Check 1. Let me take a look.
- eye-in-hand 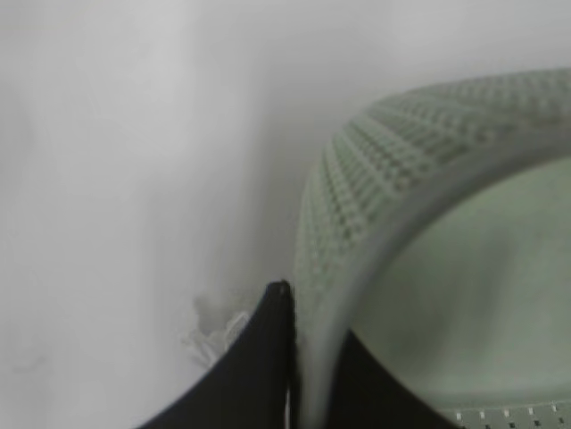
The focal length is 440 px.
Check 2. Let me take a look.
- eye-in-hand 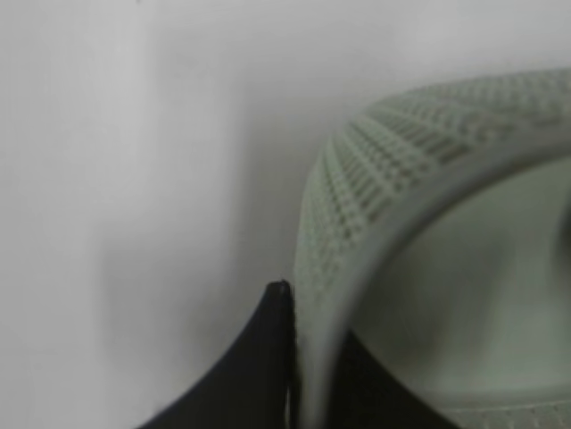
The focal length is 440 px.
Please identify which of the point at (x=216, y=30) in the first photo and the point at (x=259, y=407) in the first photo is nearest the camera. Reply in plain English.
The point at (x=259, y=407) in the first photo is the nearer one.
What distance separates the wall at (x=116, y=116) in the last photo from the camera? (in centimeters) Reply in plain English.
It's about 14.3 cm away.
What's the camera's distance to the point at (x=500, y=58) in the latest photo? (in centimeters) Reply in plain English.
The camera is 15.4 cm from the point at (x=500, y=58) in the latest photo.
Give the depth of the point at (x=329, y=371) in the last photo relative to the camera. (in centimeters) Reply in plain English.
That's 7.7 cm.
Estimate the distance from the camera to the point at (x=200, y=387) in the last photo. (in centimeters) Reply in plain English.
About 7.2 cm.
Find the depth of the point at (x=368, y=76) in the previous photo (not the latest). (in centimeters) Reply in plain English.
Roughly 19.1 cm.
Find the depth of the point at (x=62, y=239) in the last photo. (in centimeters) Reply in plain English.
15.2 cm from the camera.
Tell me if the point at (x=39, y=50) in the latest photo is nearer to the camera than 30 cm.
yes
